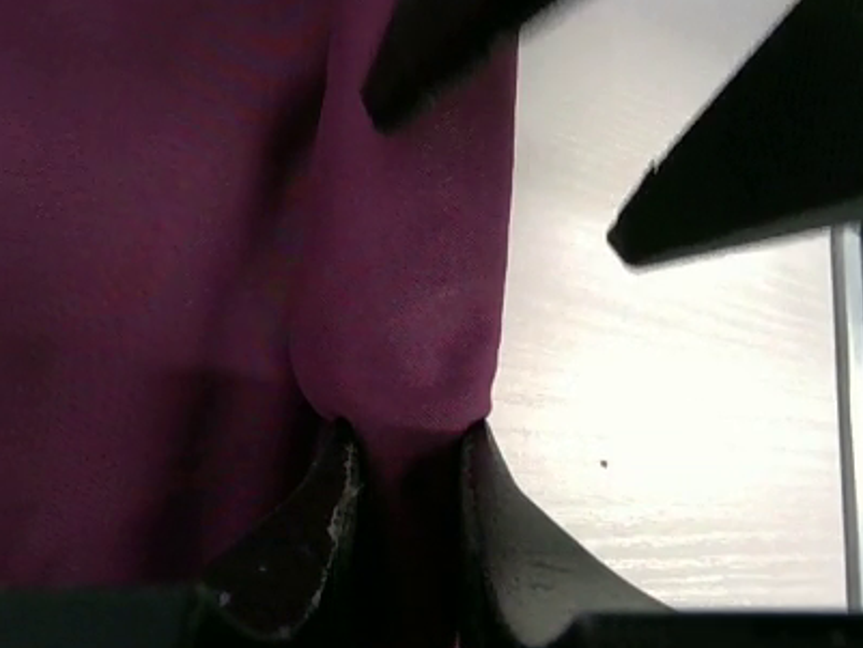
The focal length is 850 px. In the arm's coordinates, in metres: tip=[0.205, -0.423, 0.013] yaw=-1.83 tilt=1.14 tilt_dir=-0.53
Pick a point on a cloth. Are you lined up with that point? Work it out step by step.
Cloth: pixel (74, 233)
Where the gripper would land if lowered vertically: (409, 440)
Offset right in the picture ~ -0.057 m
Offset up in the picture ~ 0.031 m
Picture right, in the arm's axes = (cos(yaw), sin(yaw)) = (cos(-1.83), sin(-1.83)) = (-0.256, -0.967)
Picture up, in the arm's axes = (-sin(yaw), cos(yaw)) = (0.967, -0.256)
Move = offset right * picture right + offset up * picture up = -0.057 * (-0.256, -0.967) + 0.031 * (0.967, -0.256) = (0.045, 0.047) m
Goal = tip + move = (0.205, -0.423) + (0.045, 0.047) = (0.250, -0.376) m
Length of the move = sqrt(0.045**2 + 0.047**2) = 0.065 m
Lined up (within 0.02 m)? 0.065 >= 0.02, so no
